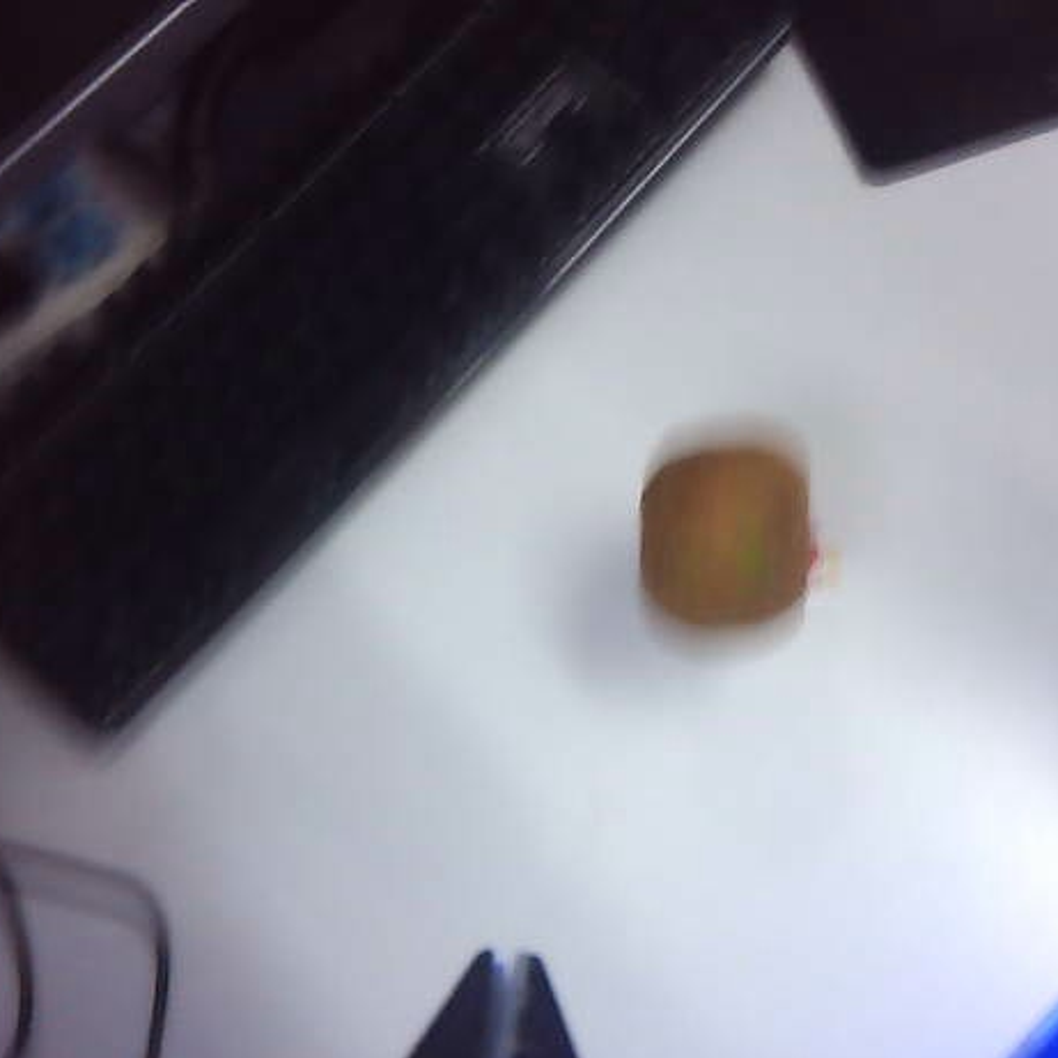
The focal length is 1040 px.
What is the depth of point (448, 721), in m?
0.40
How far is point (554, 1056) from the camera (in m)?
0.08
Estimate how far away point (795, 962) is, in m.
0.35
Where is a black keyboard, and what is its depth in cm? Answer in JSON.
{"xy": [122, 506], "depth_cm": 40.1}
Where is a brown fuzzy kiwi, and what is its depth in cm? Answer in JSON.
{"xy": [724, 510], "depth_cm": 30.7}
